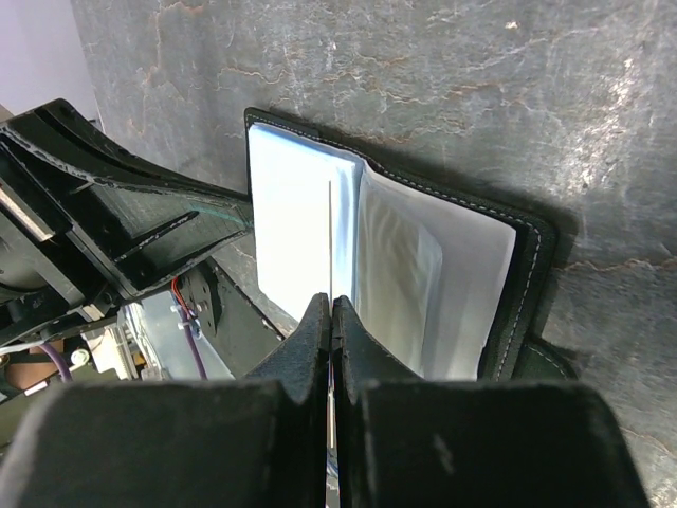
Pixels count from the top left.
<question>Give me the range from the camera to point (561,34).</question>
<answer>9.4 centimeters.</answer>
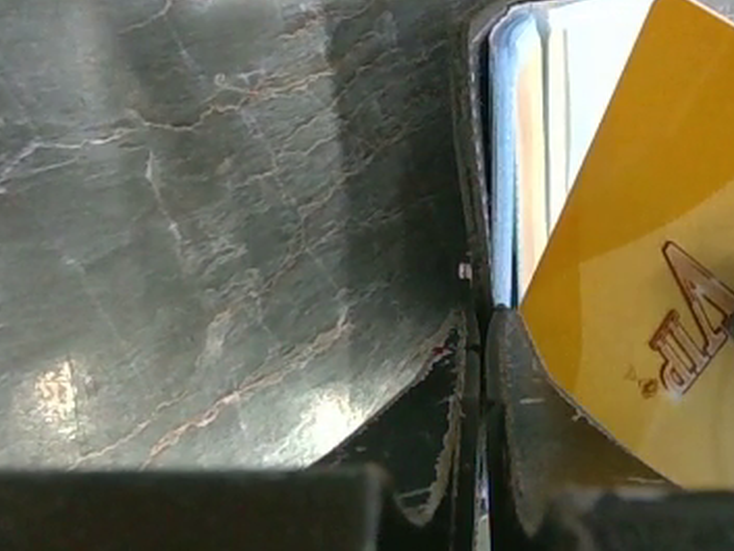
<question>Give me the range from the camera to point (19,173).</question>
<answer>13.5 centimeters.</answer>
